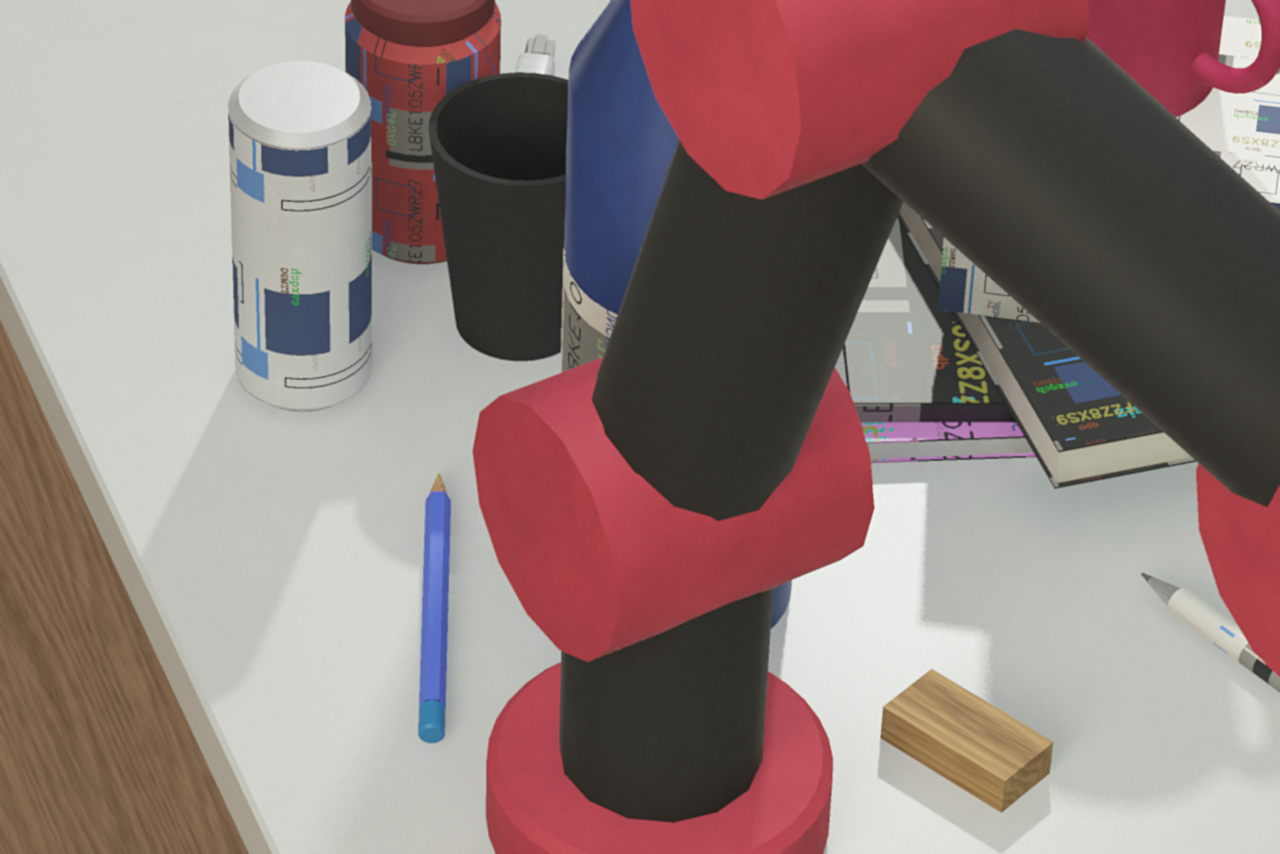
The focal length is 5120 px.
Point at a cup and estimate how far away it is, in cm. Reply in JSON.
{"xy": [504, 210], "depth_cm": 194.0}
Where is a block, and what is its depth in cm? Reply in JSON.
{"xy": [966, 740], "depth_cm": 182.0}
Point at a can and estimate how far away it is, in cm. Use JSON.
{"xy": [301, 234], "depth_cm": 191.1}
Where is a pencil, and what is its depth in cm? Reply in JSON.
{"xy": [434, 615], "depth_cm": 187.2}
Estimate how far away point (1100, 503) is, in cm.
194.4
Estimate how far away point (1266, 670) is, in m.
1.863
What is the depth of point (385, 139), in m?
2.001
